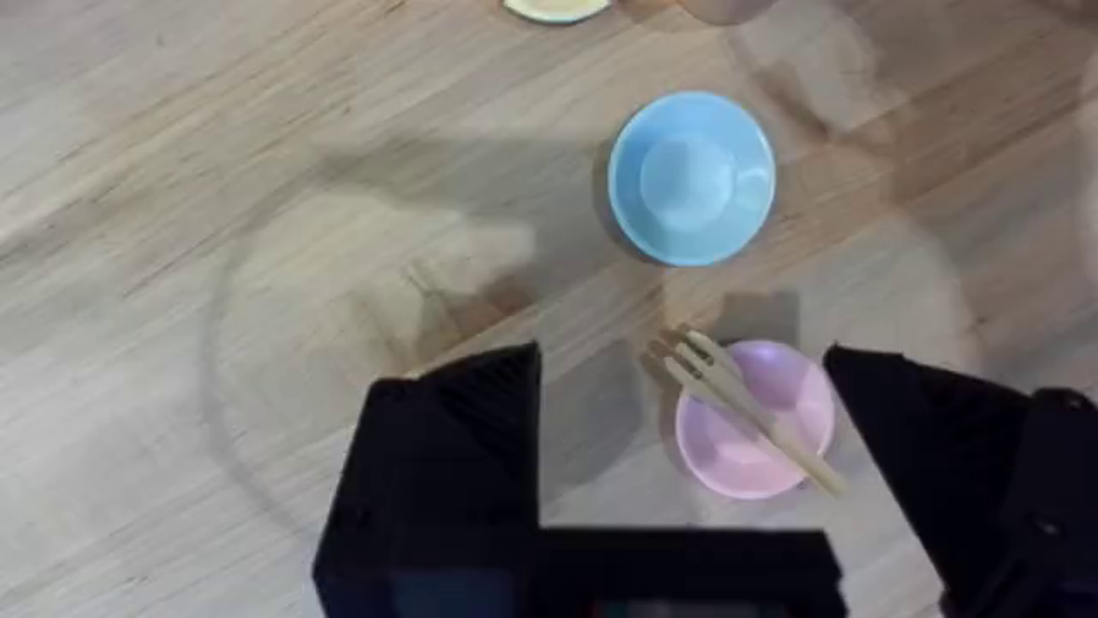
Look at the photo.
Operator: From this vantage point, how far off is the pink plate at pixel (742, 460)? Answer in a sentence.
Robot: That's 31.4 cm.
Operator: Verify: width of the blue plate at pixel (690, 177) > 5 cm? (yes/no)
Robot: yes
